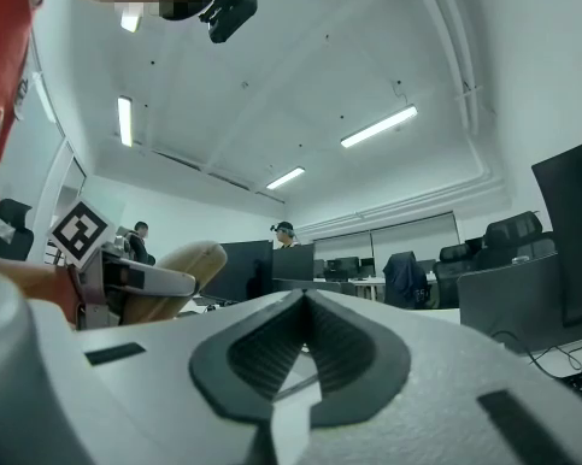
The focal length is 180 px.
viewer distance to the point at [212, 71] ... 178 centimeters
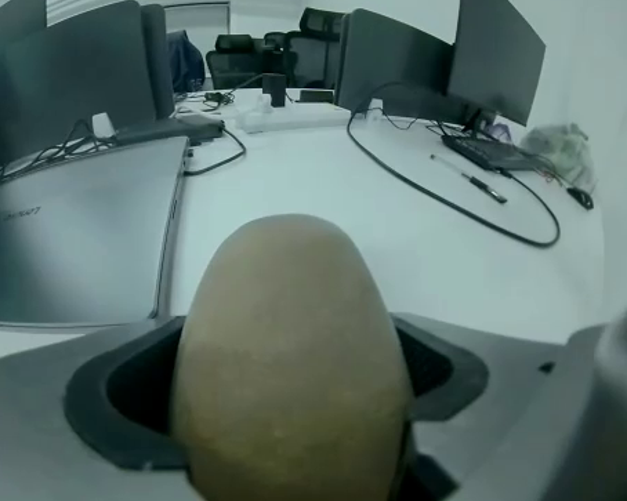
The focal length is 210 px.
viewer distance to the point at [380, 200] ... 22 centimeters
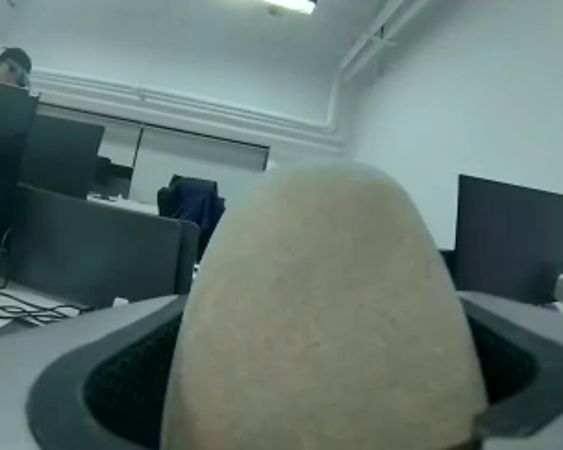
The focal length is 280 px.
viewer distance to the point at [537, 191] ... 65 centimeters
